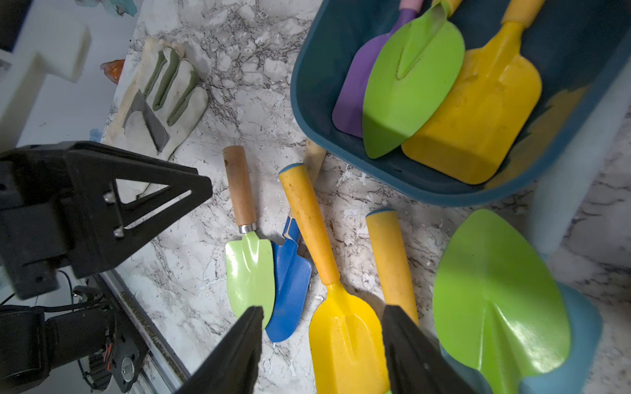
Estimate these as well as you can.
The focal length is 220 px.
how far do my fingers have to go to hit the purple blade seen at [347, 111], each way
A. left by 1in, up by 2in, forward by 6in
B. right by 1in, up by 2in, forward by 6in
C. right by 1in, down by 2in, forward by 6in
D. left by 1in, down by 2in, forward by 6in
=> B.
Does aligning the hand with the big green blade seen at [500, 315] involve moving right?
A. Yes
B. No
=> A.
